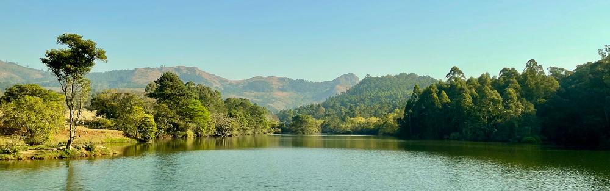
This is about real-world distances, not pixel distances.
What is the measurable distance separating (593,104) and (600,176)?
153 feet

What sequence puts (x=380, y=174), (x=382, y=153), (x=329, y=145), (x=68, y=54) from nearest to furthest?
(x=380, y=174) < (x=68, y=54) < (x=382, y=153) < (x=329, y=145)

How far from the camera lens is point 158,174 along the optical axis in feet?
99.5

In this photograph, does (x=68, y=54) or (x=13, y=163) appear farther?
(x=68, y=54)

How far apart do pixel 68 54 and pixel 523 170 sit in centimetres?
4201

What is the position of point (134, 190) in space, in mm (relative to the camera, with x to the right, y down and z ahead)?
(-9565, 5339, 23656)

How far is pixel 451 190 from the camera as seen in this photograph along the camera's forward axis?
24766mm

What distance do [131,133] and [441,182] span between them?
64.4 m

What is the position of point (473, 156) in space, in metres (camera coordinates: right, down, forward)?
(18.58, 6.72, 46.44)

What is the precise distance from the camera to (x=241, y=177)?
97.4 feet

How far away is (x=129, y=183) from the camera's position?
25953 mm

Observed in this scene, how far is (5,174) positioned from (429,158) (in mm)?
36518

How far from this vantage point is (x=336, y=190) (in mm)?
24750

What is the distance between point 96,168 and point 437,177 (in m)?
25.7

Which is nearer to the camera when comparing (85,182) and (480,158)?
(85,182)

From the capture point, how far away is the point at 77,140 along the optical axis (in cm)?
5744

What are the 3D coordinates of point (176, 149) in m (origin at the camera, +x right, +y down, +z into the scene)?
(-17.50, 7.32, 57.47)

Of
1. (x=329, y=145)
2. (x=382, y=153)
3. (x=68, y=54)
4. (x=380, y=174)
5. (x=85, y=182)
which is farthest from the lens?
(x=329, y=145)

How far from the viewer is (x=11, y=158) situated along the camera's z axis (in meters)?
37.0

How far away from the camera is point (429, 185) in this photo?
26.8m

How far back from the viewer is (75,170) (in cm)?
3147

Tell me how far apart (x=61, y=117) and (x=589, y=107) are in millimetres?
77557

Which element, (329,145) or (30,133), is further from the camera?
(329,145)
